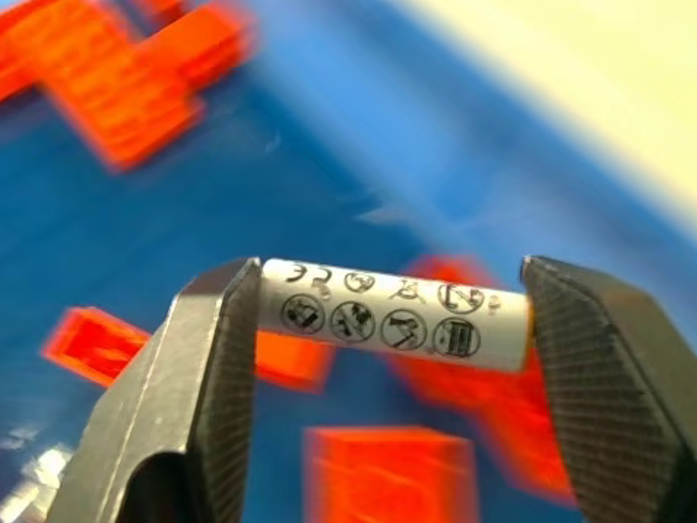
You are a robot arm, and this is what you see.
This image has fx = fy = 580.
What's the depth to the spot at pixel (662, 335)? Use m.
0.07 m
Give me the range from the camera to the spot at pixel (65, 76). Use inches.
8 in
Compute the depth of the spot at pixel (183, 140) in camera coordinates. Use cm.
20 cm
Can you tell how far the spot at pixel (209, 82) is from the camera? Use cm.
21 cm
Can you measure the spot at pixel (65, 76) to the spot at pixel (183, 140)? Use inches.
2 in
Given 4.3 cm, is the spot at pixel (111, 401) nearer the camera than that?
no
